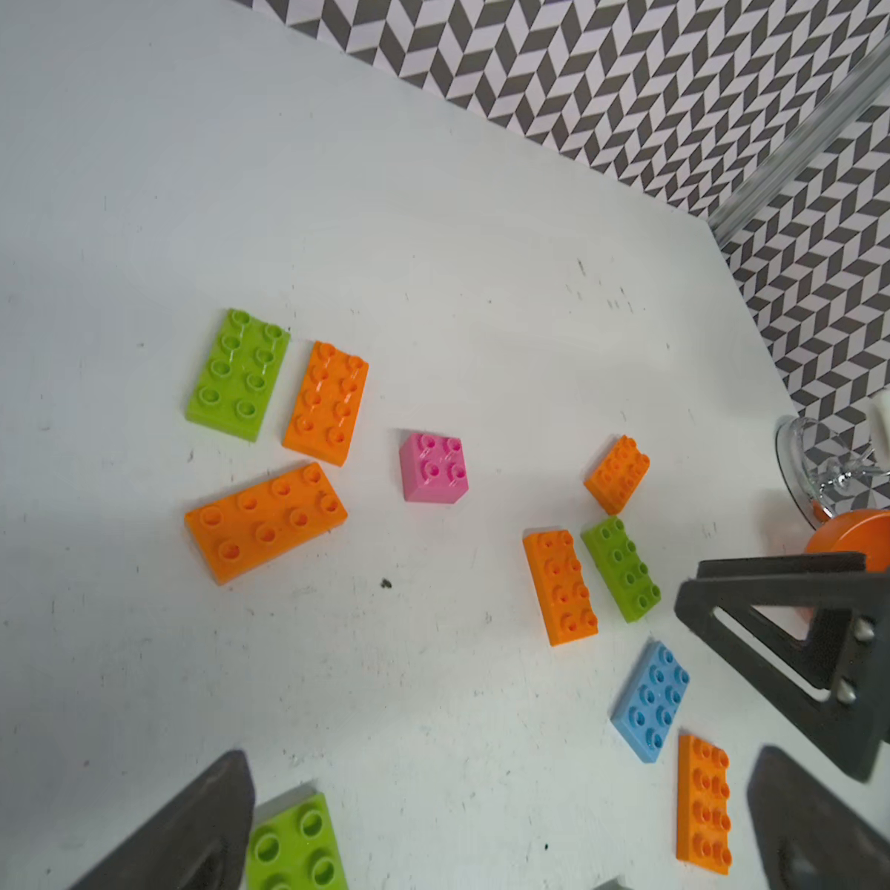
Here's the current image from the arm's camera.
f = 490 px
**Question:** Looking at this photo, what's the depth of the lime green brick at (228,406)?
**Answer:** 24.2 cm

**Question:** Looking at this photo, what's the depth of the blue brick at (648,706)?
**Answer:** 29.8 cm

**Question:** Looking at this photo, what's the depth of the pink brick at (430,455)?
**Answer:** 27.9 cm

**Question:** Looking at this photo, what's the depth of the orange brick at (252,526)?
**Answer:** 22.5 cm

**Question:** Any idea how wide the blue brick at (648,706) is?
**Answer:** 3.2 cm

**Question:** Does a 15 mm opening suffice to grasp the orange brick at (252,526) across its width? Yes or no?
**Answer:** No

